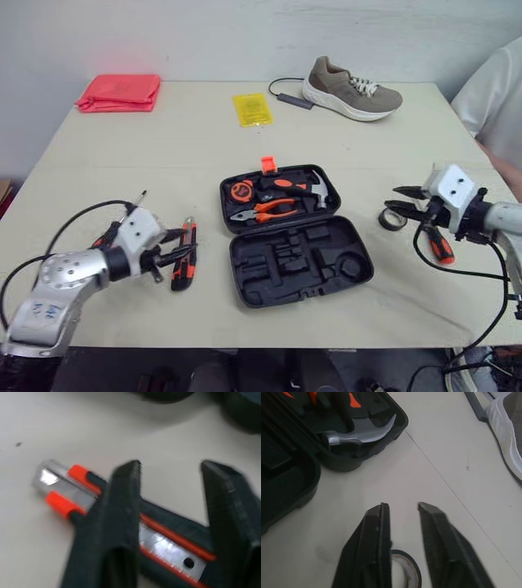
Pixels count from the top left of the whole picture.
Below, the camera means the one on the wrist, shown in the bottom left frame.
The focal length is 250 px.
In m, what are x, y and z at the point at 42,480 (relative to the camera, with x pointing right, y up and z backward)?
(-0.059, 0.007, -0.177)

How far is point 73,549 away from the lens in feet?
0.213

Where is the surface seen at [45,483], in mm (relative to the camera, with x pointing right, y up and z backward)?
(-57, 5, -175)

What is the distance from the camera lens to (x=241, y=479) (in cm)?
7.2

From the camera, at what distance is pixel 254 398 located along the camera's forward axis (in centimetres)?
14.1

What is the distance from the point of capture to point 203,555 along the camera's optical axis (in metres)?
0.124

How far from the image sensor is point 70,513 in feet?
0.504

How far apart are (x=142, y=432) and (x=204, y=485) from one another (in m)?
0.091

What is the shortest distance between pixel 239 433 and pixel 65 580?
14.2cm

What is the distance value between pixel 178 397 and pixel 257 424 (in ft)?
0.202

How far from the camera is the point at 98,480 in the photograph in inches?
6.34

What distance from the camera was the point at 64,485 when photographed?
17.1 centimetres

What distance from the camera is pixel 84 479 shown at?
0.165 m
